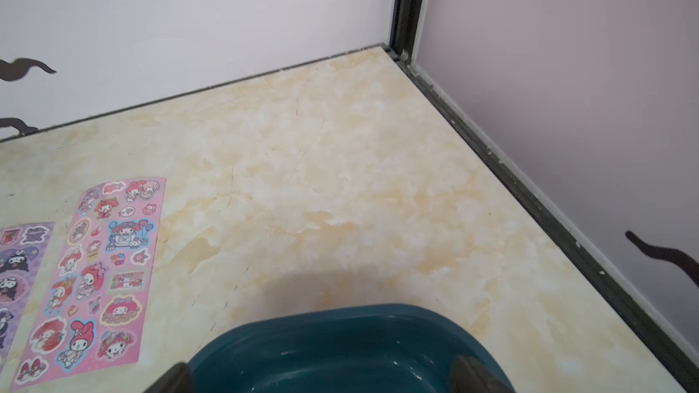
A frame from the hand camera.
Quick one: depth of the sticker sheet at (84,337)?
The camera is 0.212 meters from the sticker sheet at (84,337).
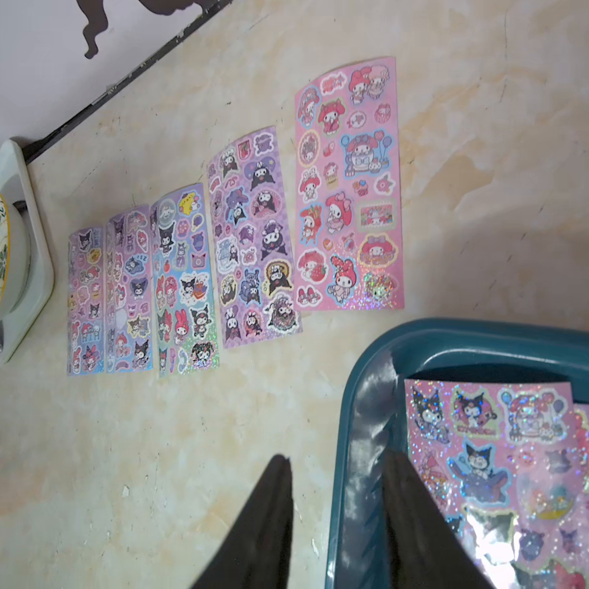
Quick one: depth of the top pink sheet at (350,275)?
The camera is 0.238 meters from the top pink sheet at (350,275).
